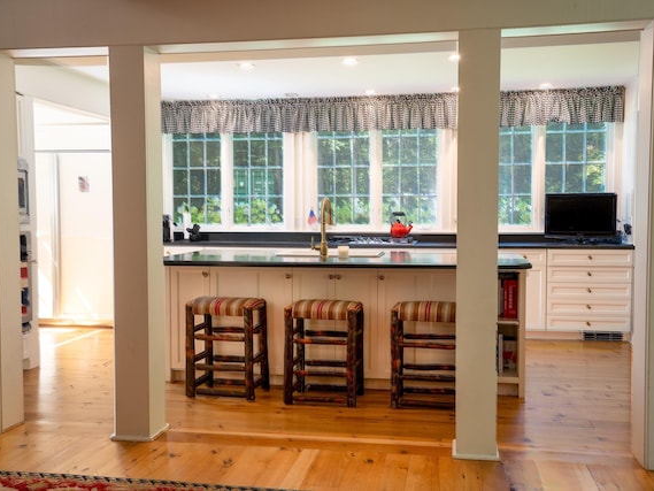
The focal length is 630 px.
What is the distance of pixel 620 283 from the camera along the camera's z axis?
591 cm

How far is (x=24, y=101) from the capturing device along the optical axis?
5019mm

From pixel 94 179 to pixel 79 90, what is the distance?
107cm

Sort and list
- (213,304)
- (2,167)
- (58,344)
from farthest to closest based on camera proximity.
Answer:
1. (58,344)
2. (213,304)
3. (2,167)

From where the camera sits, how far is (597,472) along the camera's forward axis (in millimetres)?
2873

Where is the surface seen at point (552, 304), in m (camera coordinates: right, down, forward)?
(2.15, 0.56, 6.00)

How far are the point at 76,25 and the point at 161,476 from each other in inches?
88.6

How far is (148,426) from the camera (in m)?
3.31

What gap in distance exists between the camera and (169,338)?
4.53m

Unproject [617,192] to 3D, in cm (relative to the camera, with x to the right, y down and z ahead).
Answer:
(296, -54, 639)

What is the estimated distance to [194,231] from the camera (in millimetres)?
7061

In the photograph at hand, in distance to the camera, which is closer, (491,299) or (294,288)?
(491,299)

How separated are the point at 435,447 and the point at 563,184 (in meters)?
4.14

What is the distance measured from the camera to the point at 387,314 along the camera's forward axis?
4169 millimetres

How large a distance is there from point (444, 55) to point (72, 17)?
9.49 ft

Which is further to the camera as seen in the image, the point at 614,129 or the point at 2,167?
the point at 614,129

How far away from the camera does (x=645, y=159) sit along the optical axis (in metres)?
2.88

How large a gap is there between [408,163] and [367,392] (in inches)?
128

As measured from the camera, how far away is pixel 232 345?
441 centimetres

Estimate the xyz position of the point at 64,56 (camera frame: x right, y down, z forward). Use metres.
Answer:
(-1.41, -1.01, 3.43)

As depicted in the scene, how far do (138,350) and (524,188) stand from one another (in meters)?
4.63

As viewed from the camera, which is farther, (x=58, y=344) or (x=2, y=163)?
(x=58, y=344)

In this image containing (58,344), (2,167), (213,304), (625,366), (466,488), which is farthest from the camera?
(58,344)
